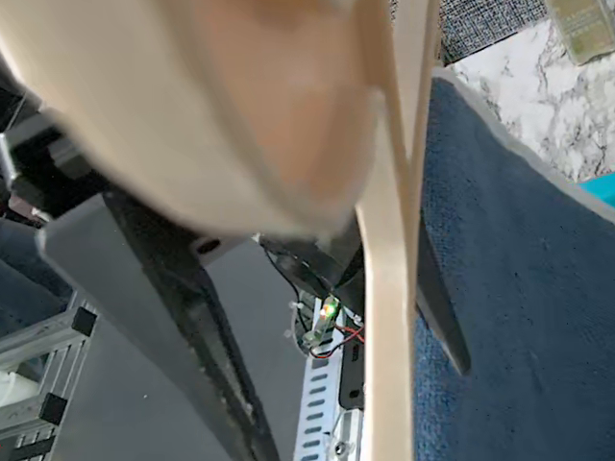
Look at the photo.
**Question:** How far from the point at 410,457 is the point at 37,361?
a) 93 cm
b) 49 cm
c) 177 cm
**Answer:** a) 93 cm

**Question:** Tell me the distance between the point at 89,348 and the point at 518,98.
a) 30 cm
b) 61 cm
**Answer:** b) 61 cm

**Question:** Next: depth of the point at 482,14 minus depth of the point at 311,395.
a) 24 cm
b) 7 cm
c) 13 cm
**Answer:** c) 13 cm

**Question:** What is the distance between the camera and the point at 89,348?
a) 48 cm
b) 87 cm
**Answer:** b) 87 cm

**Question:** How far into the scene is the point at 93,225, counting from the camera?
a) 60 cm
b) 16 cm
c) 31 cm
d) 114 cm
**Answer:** b) 16 cm

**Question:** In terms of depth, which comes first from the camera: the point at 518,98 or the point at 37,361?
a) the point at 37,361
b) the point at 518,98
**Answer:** b) the point at 518,98

